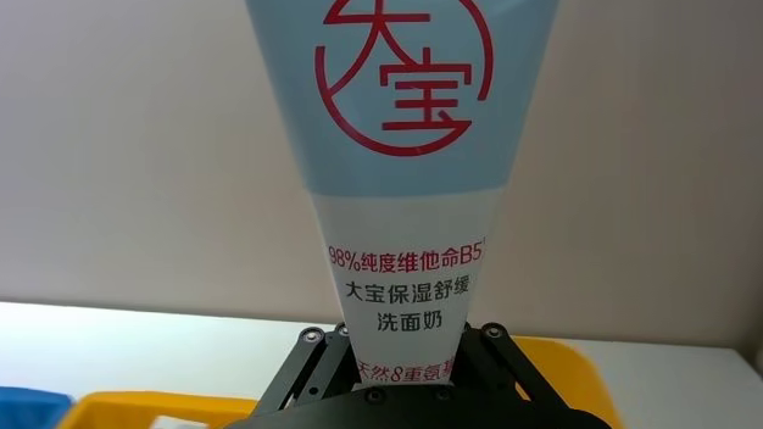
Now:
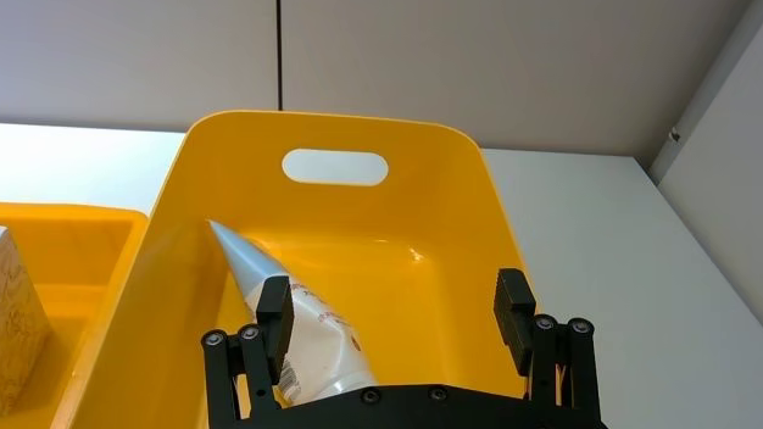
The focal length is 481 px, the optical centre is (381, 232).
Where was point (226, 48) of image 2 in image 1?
hidden
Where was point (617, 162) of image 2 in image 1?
[716, 354]
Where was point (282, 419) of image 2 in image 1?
on the gripper
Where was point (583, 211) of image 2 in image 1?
[689, 407]
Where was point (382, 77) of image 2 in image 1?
[483, 277]
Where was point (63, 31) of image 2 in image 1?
[229, 243]
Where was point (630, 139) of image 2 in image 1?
[727, 331]
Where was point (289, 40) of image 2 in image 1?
hidden
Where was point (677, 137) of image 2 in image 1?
out of view
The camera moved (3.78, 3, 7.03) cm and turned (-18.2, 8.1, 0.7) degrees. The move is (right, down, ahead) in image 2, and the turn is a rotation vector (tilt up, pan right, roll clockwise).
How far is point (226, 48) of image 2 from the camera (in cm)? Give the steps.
Same point in image 1: hidden, so can't triangulate
Depth by eye ≈ 45.4 cm
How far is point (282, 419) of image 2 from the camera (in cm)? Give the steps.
Same point in image 1: it moves with the camera, so can't triangulate
Depth by eye ≈ 11.5 cm
